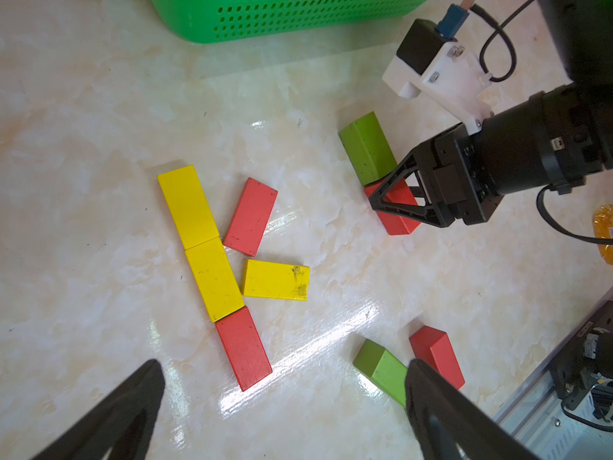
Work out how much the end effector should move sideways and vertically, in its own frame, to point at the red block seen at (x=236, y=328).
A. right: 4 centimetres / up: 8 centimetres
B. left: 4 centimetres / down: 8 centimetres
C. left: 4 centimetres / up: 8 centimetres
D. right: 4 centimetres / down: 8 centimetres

B.

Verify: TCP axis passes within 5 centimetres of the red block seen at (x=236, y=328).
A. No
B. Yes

A.

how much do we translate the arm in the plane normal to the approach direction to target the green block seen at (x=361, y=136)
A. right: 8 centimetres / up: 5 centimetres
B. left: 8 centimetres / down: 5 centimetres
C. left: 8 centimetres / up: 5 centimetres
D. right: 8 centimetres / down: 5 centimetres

A.

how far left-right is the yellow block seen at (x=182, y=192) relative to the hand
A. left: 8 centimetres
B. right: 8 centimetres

A.

